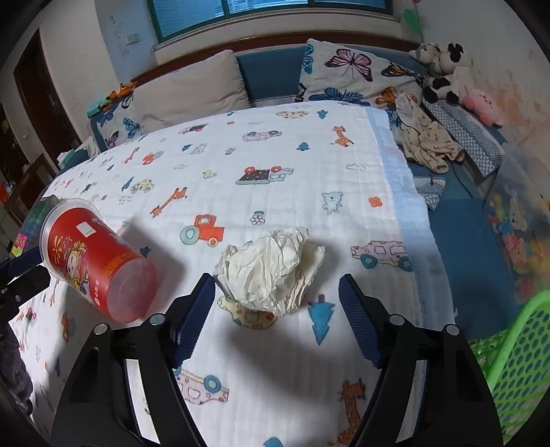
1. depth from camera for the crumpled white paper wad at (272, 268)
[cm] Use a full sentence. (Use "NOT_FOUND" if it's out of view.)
Measured from the camera, the crumpled white paper wad at (272, 268) is 10 cm away.
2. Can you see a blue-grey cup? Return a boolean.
false
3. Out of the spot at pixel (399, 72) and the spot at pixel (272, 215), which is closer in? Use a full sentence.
Of the spot at pixel (272, 215) and the spot at pixel (399, 72), the one nearer the lens is the spot at pixel (272, 215).
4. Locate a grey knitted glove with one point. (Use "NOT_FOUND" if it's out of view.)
NOT_FOUND
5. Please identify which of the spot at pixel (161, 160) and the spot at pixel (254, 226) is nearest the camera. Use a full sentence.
Comparing the spot at pixel (161, 160) with the spot at pixel (254, 226), the nearer to the camera is the spot at pixel (254, 226).
